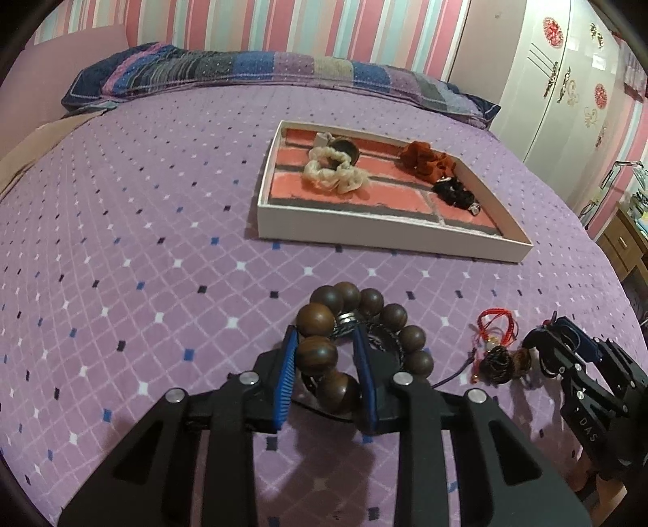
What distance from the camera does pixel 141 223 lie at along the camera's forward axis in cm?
19.8

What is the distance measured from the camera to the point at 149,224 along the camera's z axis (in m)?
0.199

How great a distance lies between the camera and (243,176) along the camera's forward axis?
0.898 ft

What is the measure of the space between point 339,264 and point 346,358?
0.266ft

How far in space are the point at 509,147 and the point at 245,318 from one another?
1646 mm

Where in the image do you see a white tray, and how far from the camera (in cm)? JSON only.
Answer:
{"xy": [365, 231], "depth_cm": 20.9}

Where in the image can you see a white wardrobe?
[567, 81]

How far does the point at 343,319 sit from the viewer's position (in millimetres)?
144

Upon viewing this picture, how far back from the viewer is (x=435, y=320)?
0.179 m

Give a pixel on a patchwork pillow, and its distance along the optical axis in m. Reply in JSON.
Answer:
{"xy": [243, 69], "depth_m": 0.715}

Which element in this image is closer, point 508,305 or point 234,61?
point 508,305

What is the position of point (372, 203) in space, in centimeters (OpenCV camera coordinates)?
(5.5, -7.1, 27.4)

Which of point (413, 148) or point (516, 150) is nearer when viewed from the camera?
point (413, 148)

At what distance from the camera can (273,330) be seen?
0.154 m

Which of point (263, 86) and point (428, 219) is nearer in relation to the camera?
point (428, 219)

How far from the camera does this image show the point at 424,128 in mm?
608

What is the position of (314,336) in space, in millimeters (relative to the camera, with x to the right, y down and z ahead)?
(-5, 31, 108)

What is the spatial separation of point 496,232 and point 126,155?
1.982 feet

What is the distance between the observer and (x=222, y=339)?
14.2 centimetres

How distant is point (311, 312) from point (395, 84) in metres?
1.134
